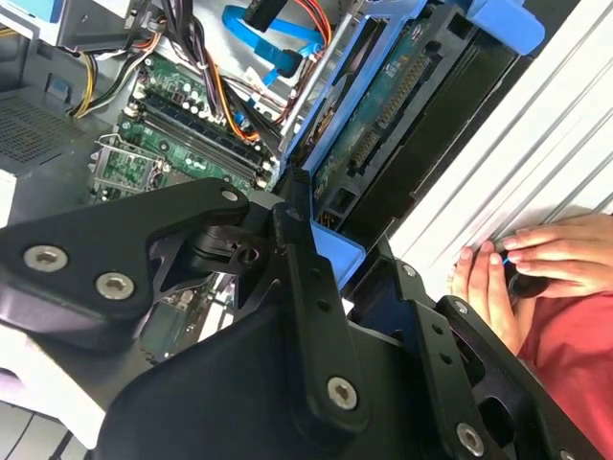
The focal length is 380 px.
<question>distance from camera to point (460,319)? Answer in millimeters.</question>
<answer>About 112 mm.</answer>
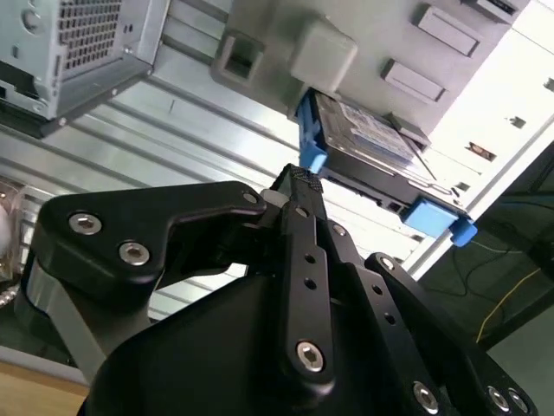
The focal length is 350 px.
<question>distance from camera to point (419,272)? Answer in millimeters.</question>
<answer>About 441 mm.</answer>
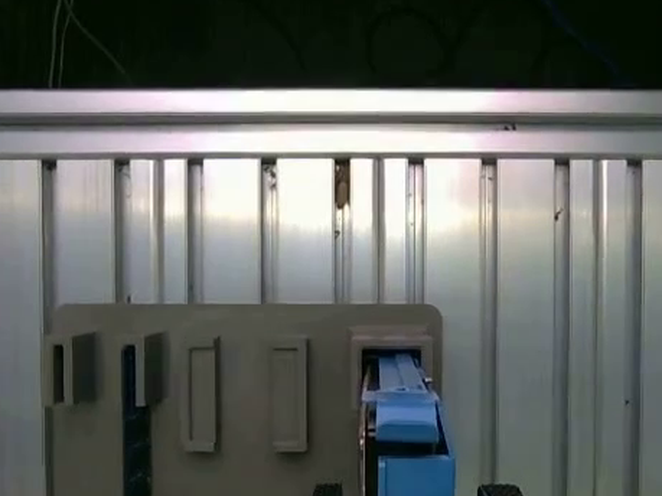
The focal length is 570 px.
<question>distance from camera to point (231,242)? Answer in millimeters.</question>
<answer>About 318 mm.</answer>
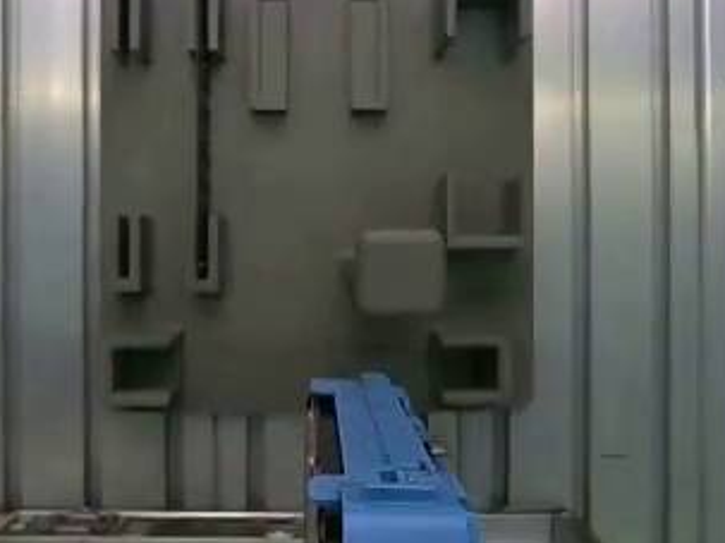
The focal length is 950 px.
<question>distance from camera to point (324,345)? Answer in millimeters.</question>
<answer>About 459 mm.</answer>
